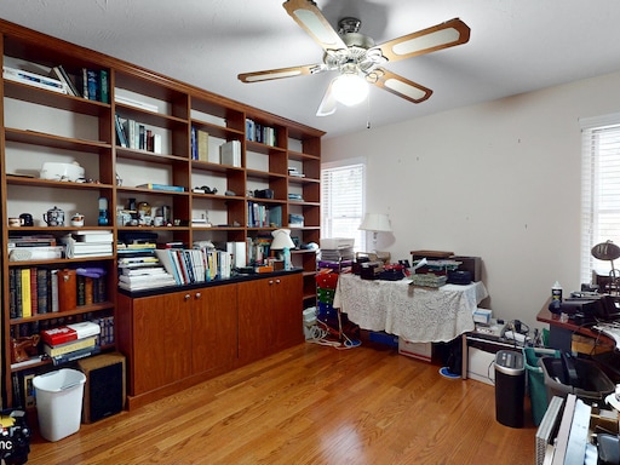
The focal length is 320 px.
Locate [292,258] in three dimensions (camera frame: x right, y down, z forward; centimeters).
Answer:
(-24, 32, 398)

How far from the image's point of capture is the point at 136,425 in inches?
77.7

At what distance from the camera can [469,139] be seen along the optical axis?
341cm

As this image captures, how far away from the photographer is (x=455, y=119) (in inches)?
137

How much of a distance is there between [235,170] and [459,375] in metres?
2.69

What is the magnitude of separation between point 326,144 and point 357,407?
327 cm

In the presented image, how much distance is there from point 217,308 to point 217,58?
6.25 ft

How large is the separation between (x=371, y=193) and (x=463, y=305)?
1777 millimetres

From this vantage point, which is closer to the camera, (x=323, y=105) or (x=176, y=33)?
(x=176, y=33)

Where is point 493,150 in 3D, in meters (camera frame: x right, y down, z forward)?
(1.73, -0.78, 3.29)

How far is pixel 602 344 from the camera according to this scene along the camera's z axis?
188cm

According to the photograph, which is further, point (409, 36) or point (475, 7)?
point (475, 7)

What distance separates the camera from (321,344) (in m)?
3.45

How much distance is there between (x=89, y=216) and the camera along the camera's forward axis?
2313 mm

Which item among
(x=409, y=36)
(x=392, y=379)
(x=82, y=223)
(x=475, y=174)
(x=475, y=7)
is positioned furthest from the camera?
(x=475, y=174)

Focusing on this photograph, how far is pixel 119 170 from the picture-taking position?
2491 mm

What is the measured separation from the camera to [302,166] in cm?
420

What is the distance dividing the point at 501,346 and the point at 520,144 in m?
1.81

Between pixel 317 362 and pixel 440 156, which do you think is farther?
pixel 440 156

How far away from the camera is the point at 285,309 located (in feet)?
10.7

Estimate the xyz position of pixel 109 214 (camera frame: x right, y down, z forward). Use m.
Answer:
(-1.48, -0.13, 2.24)

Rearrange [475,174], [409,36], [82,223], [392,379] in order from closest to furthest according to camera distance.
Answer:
[409,36], [82,223], [392,379], [475,174]

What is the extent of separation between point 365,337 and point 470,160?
2142 mm
